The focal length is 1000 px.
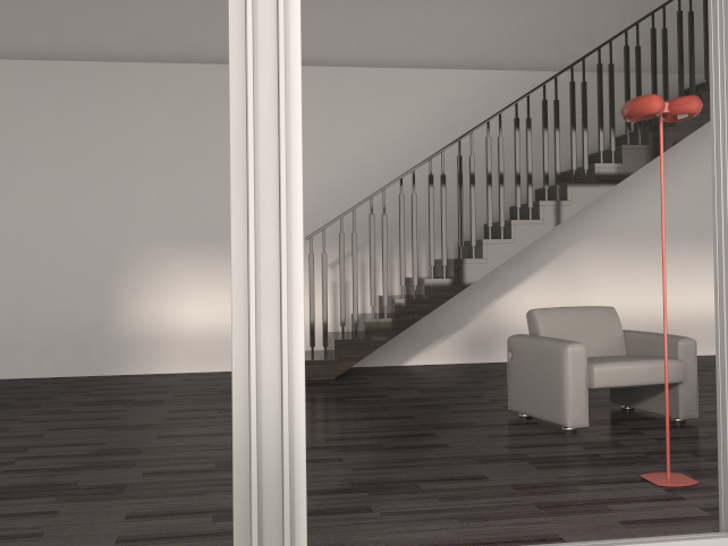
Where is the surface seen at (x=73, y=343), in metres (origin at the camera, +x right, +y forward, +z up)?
(-2.74, 9.68, -0.67)

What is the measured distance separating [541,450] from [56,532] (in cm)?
261

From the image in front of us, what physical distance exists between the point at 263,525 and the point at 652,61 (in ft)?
24.5

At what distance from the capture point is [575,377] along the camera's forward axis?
6.00m

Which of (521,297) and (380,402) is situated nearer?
(380,402)

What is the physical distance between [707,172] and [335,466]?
22.5 feet

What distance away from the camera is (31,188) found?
9.62 m

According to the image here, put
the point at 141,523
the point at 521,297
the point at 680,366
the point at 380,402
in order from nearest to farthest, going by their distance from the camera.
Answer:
the point at 141,523 < the point at 680,366 < the point at 380,402 < the point at 521,297

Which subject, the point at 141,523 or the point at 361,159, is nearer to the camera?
the point at 141,523

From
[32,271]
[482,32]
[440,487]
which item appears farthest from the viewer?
[482,32]

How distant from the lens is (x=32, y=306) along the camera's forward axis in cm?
963

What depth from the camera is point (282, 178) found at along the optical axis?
10.4 feet

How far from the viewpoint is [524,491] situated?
4.54 m

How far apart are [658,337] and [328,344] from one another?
3.85 meters

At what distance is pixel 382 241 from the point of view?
9072mm

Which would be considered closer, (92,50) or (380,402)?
(380,402)

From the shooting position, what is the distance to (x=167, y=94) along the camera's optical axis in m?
9.78

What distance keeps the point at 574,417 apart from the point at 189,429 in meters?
2.40

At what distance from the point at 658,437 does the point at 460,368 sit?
4001mm

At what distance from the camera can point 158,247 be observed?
32.1 feet

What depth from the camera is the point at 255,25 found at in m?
3.19

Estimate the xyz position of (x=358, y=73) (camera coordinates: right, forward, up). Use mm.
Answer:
(-50, 10028, 2008)

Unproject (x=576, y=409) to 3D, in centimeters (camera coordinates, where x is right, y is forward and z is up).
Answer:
(128, 600, -82)
